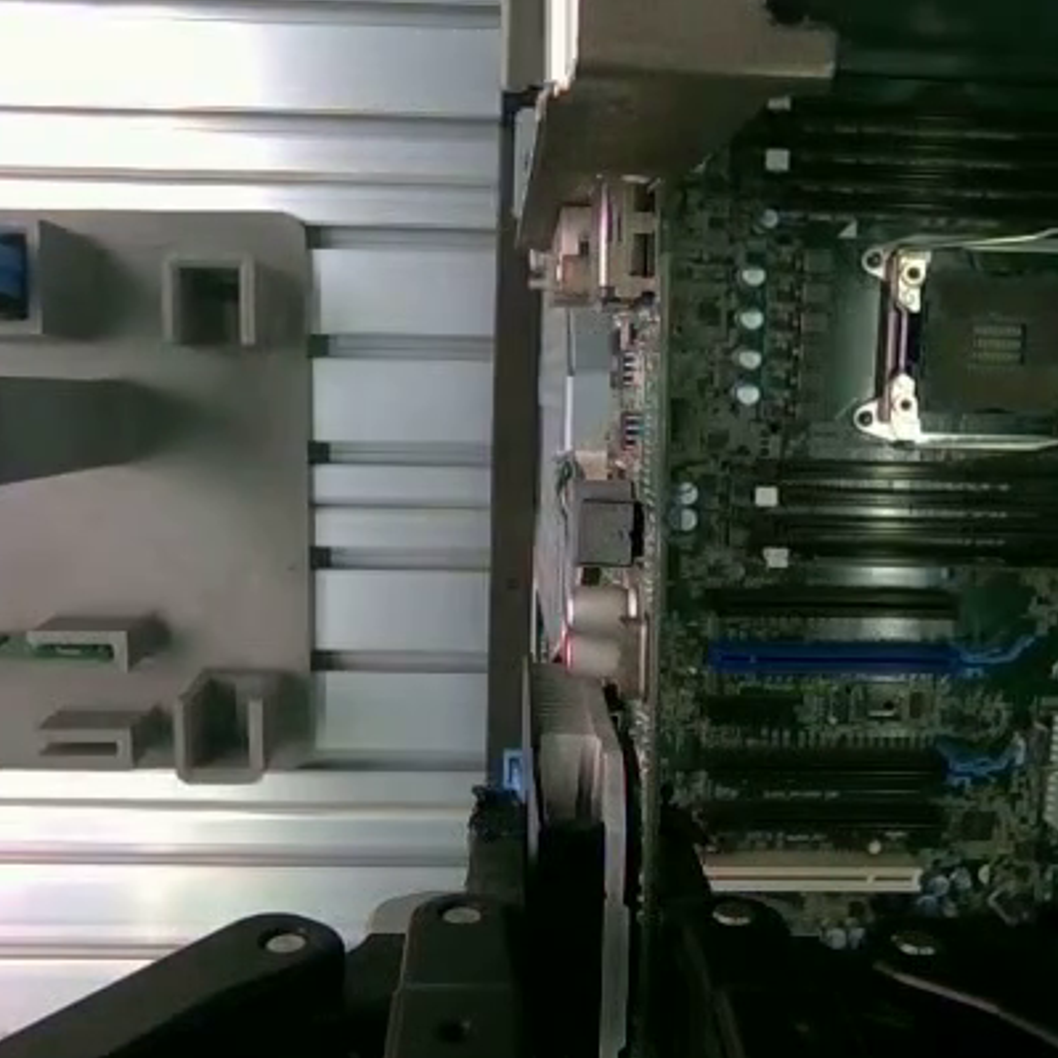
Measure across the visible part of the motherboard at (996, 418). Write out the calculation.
True size ≈ 30.4 cm
Edges: (987, 913), (1003, 94)
Apparent size = √((1003 - 987)² + (913 - 94)²) = 819 px
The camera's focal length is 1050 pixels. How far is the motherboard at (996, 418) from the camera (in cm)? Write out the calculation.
Distance from the camera = focal length · true size / apparent size = 1050 · 30.4 / 819 = 39.0 cm
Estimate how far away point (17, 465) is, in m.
0.276
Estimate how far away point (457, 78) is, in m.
0.378
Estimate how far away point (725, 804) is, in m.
0.393
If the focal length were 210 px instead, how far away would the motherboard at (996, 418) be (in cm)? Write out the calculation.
Distance from the camera = focal length · true size / apparent size = 210 · 30.4 / 819 = 7.8 cm
